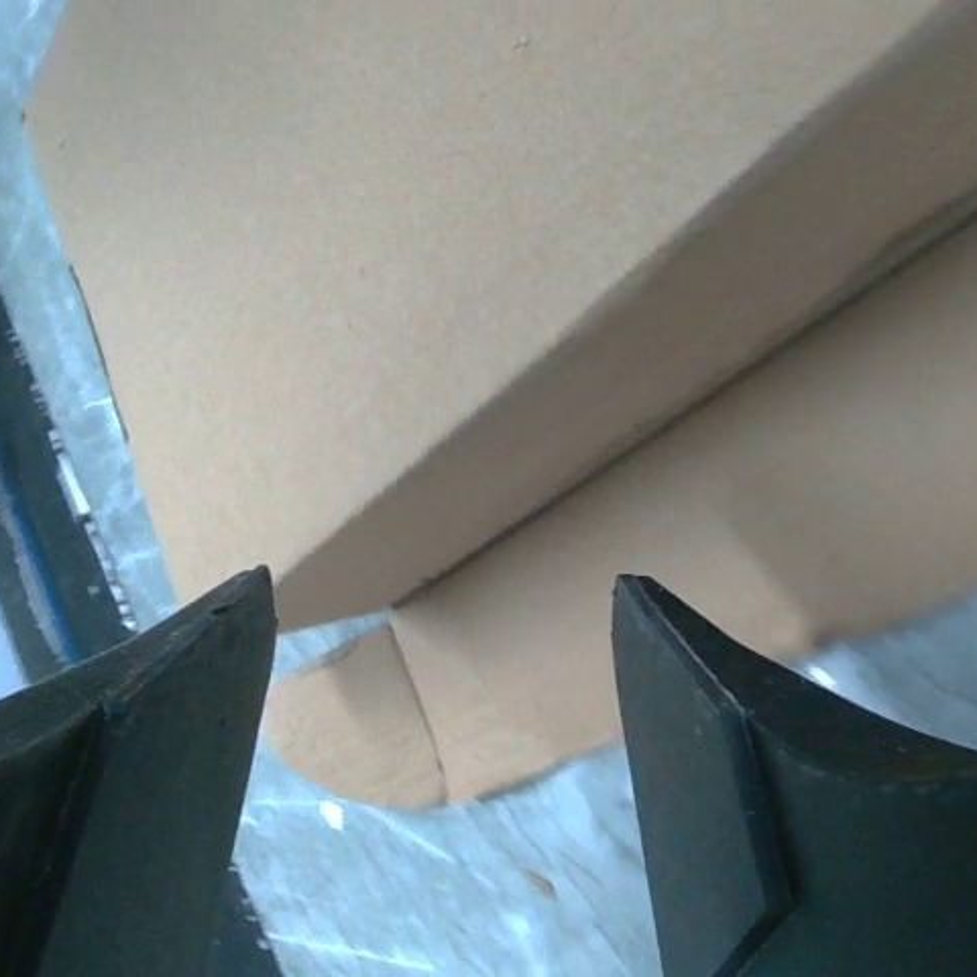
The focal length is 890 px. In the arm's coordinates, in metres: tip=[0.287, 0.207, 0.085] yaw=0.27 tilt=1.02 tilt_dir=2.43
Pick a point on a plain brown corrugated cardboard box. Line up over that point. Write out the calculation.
Plain brown corrugated cardboard box: pixel (452, 224)
Going straight down, the gripper lands at: (670, 544)
Gap right in the image ≈ -0.003 m
Gap up in the image ≈ 0.063 m
Image right, in the arm's axes = (cos(yaw), sin(yaw)) = (cos(0.27), sin(0.27)) = (0.964, 0.267)
Image up, in the arm's axes = (-sin(yaw), cos(yaw)) = (-0.267, 0.964)
Move = gap right × image right + gap up × image up = -0.003 × (0.964, 0.267) + 0.063 × (-0.267, 0.964) = (-0.020, 0.060) m
New position = tip + move = (0.287, 0.207) + (-0.020, 0.060) = (0.267, 0.267) m
Distance to move = √((-0.020)² + 0.060²) = 0.063 m
Already lined up (within 0.02 m)? 0.063 ≥ 0.02, so no
